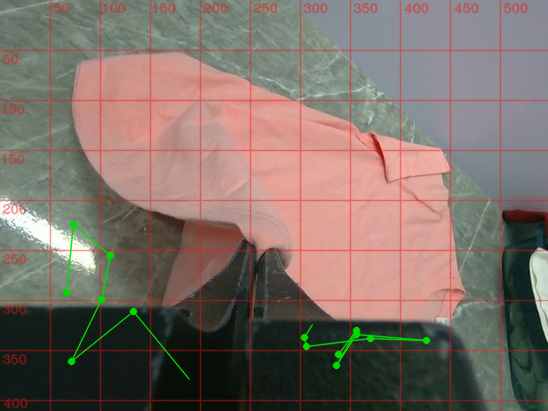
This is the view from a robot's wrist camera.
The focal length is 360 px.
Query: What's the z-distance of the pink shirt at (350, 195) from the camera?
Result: ~524 mm.
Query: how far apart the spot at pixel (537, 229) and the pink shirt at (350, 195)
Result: ~382 mm.
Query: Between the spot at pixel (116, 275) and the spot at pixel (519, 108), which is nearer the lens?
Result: The spot at pixel (116, 275).
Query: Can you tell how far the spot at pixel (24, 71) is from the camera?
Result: ~343 mm.
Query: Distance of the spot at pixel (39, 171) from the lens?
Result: ~328 mm.
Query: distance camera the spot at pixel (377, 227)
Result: ~537 mm.
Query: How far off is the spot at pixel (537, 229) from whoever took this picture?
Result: ~635 mm.
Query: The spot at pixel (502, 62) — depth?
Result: ~518 mm.
